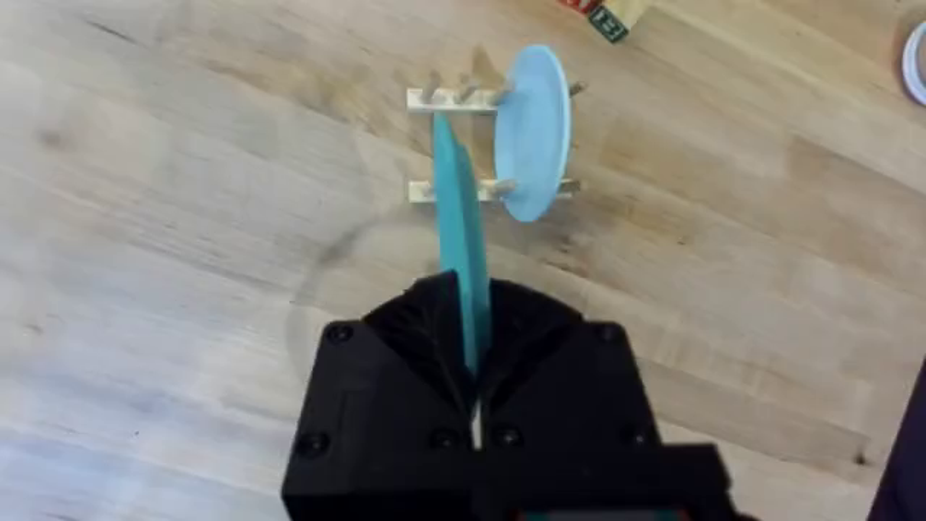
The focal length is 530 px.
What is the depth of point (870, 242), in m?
0.483
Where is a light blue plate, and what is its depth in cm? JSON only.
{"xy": [536, 110], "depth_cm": 34.4}
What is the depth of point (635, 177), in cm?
43.9
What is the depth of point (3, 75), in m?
0.354
